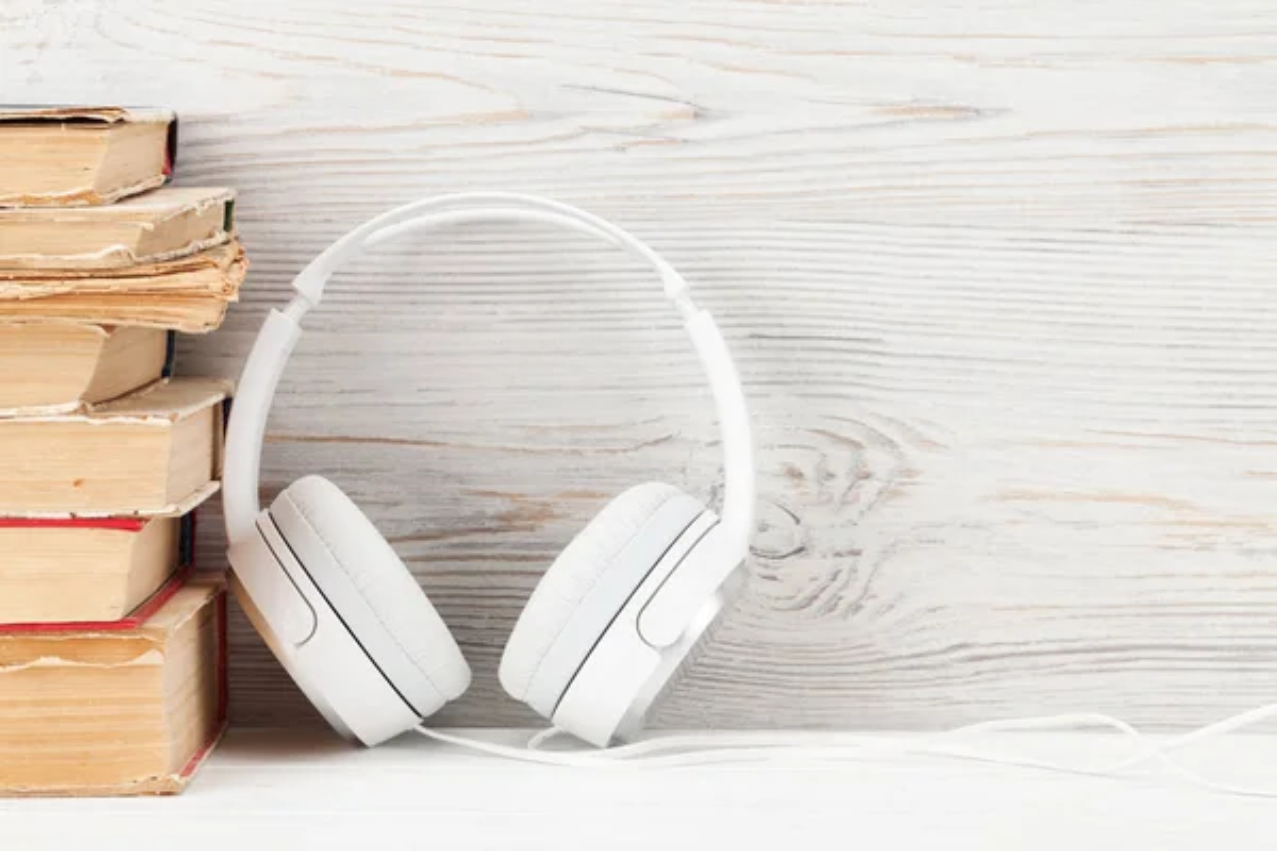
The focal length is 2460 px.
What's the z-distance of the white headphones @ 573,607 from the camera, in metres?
Around 0.771 metres
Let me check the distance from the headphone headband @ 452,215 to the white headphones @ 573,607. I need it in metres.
Around 0.136 metres
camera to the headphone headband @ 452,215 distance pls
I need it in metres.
Around 0.804 metres
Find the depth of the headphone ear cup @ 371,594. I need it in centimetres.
Around 77.5 centimetres
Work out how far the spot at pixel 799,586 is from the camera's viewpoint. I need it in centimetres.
Around 84.9 centimetres
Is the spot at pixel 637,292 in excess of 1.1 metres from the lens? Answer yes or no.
No
